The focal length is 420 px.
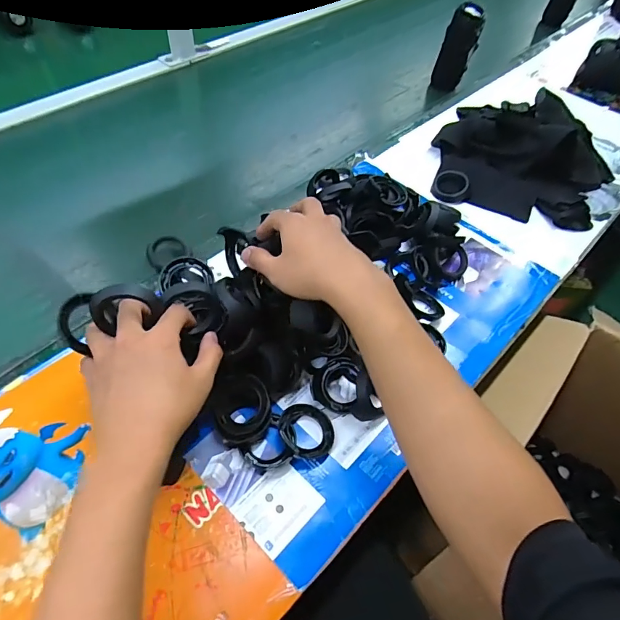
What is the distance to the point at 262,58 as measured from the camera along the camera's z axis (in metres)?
1.037

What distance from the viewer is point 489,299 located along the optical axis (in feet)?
1.988

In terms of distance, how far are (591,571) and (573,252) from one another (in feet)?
1.740

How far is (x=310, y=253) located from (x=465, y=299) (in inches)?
12.26

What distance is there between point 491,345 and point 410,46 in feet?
2.951

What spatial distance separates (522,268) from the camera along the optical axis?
25.53 inches

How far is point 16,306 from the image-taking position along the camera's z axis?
527mm

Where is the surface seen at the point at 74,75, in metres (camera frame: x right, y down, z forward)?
(-0.627, -0.621, 1.118)

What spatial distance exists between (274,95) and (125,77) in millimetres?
326

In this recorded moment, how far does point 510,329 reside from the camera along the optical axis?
1.878 feet

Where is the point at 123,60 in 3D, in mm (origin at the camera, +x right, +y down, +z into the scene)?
(-499, -665, 1131)

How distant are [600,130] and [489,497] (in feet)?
3.282

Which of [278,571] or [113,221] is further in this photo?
[113,221]

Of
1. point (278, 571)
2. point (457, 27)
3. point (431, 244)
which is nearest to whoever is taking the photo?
point (278, 571)

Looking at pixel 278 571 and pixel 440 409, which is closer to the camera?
pixel 440 409

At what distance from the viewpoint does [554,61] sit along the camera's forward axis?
114.5 cm

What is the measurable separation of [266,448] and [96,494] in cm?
20.2

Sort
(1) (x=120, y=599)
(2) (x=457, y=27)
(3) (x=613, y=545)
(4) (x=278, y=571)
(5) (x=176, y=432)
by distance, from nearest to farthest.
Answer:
(1) (x=120, y=599) → (5) (x=176, y=432) → (4) (x=278, y=571) → (3) (x=613, y=545) → (2) (x=457, y=27)

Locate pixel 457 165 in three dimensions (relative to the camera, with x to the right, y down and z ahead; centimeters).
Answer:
(26.7, -26.1, 78.1)

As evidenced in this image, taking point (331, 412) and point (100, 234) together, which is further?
point (100, 234)

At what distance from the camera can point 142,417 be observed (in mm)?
302

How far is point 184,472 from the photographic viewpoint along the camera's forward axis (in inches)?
16.64

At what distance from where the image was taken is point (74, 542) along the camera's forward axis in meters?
0.257
